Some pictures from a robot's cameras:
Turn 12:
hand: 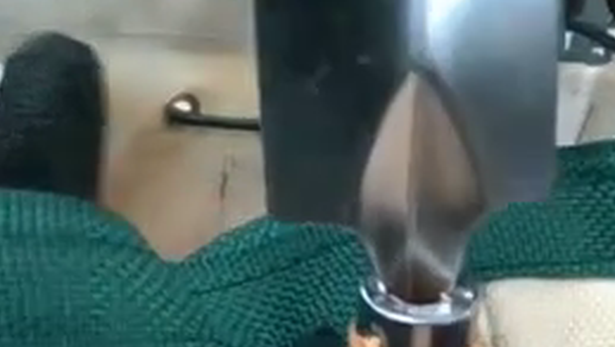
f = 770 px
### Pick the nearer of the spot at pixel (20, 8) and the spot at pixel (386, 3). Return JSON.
{"answer": "spot at pixel (386, 3)"}

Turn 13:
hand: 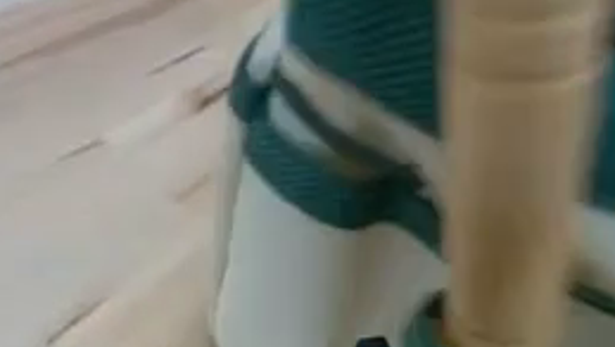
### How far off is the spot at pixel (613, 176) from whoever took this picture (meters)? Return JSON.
{"answer_m": 0.116}

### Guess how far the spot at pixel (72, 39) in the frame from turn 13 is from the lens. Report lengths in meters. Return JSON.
{"answer_m": 0.288}

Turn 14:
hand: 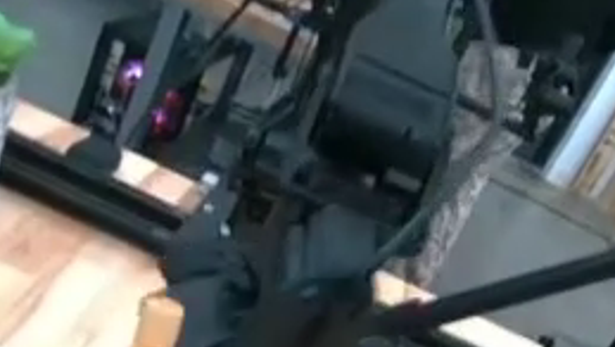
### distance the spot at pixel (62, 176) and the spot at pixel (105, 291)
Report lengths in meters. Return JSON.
{"answer_m": 0.163}

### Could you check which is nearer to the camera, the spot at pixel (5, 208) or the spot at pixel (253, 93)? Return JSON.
{"answer": "spot at pixel (5, 208)"}

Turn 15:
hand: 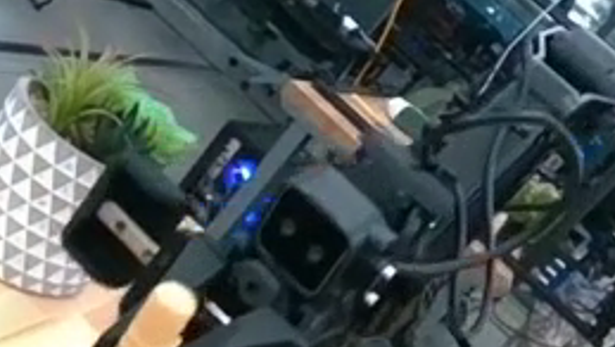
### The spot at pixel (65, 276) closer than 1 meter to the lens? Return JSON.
{"answer": true}

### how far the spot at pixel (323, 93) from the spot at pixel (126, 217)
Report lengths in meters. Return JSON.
{"answer_m": 1.723}

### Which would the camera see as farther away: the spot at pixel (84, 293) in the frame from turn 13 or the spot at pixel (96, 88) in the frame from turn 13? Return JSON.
{"answer": "spot at pixel (96, 88) in the frame from turn 13"}

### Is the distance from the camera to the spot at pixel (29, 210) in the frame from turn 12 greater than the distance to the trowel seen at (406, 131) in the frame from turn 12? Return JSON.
{"answer": true}

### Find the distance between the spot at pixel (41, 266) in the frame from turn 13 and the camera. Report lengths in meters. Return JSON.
{"answer_m": 0.221}

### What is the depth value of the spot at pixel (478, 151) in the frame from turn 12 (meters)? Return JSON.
{"answer_m": 0.073}

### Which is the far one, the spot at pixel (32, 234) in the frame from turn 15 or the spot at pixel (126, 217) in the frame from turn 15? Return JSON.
{"answer": "spot at pixel (32, 234) in the frame from turn 15"}

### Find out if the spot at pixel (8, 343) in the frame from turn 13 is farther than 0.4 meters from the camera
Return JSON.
{"answer": false}

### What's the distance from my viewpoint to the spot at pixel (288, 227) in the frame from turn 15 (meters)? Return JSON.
{"answer_m": 0.354}

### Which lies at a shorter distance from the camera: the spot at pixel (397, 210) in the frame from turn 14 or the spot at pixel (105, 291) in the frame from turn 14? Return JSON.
{"answer": "spot at pixel (397, 210) in the frame from turn 14"}

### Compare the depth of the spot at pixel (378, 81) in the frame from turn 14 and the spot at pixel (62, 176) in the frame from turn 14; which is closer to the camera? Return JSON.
{"answer": "spot at pixel (378, 81) in the frame from turn 14"}

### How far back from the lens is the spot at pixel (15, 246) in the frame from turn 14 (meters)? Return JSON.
{"answer_m": 0.632}

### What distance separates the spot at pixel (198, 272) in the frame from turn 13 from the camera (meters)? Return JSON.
{"answer_m": 0.233}

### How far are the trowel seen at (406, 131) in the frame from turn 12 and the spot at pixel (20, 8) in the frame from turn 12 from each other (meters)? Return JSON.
{"answer_m": 0.124}

